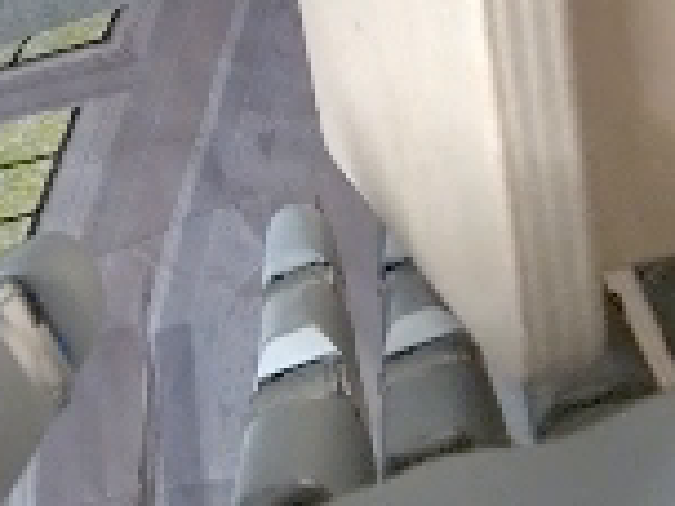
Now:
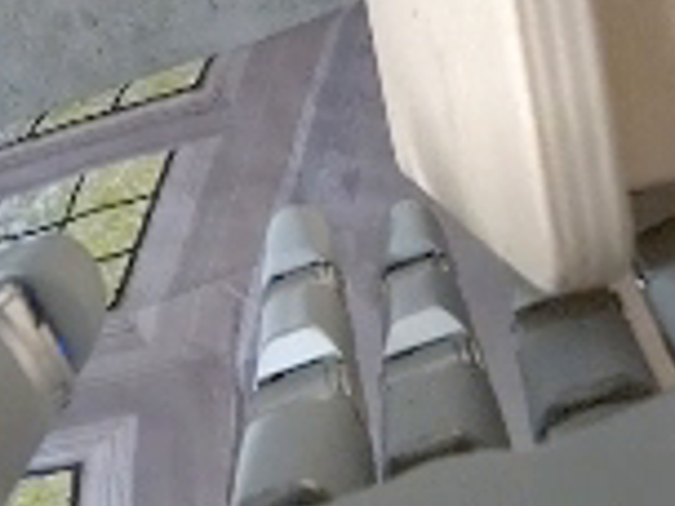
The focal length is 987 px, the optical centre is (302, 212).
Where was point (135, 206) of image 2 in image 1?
[36, 166]
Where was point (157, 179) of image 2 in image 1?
[61, 138]
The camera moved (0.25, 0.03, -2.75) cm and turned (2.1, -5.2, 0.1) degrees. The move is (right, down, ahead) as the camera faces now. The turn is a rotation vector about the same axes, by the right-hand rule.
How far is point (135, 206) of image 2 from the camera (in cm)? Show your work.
Match in image 1: (36, 166)
Lens distortion: small
Without the rotation = (36, 166) rotated by (-2.1, 5.2, -0.1) degrees = (130, 203)
Parallax in x = 130 - 135 = -5 px, too small to triangulate
Depth by eye ≈ 73.1 cm
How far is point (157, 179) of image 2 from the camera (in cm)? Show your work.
Match in image 1: (61, 138)
Lens distortion: small
Without the rotation = (61, 138) rotated by (-2.1, 5.2, -0.1) degrees = (154, 176)
Parallax in x = 154 - 157 = -3 px, too small to triangulate
Depth by eye ≈ 75.1 cm
